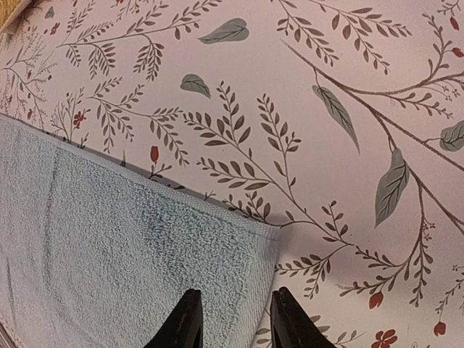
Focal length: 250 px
Query: Exercise: find the lateral displacement from the fingertips to the towel at (104, 246). Use cm. Say it as you would aloud.
Result: nine centimetres left
Query: What advance is still needed to bring the fingertips level with the towel at (104, 246)? Use cm. Say it as you would aloud.
Result: six centimetres
